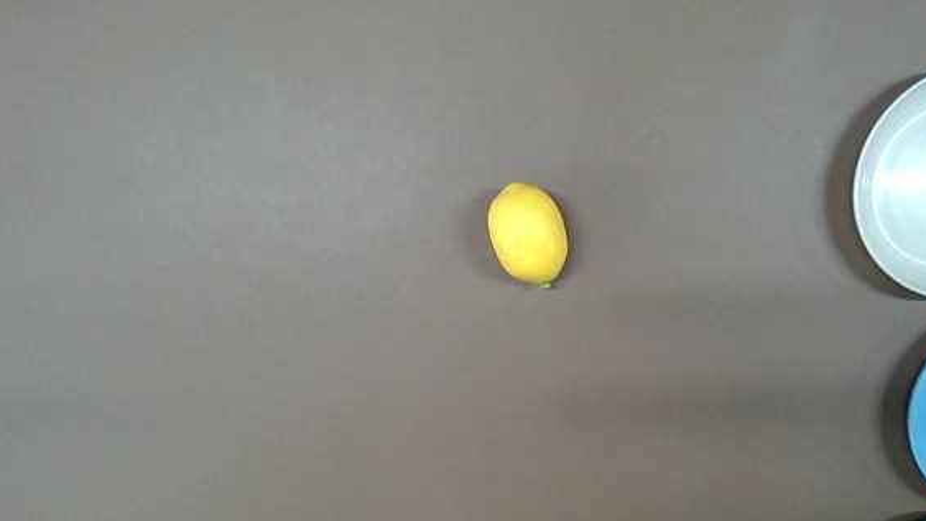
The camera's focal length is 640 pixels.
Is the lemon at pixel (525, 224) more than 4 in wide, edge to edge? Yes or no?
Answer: No
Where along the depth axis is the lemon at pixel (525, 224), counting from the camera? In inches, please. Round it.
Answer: 20 in
